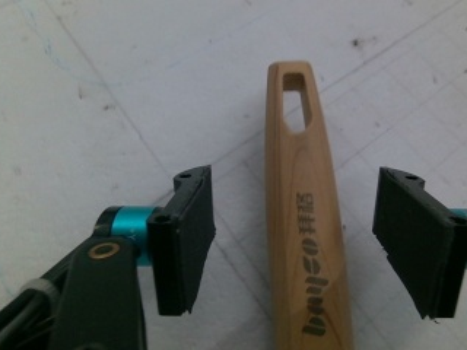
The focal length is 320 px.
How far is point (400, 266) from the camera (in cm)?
8.4
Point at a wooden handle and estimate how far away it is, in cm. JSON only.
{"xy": [305, 238], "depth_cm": 9.4}
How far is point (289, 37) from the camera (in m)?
0.151
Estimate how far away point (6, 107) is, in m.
0.132
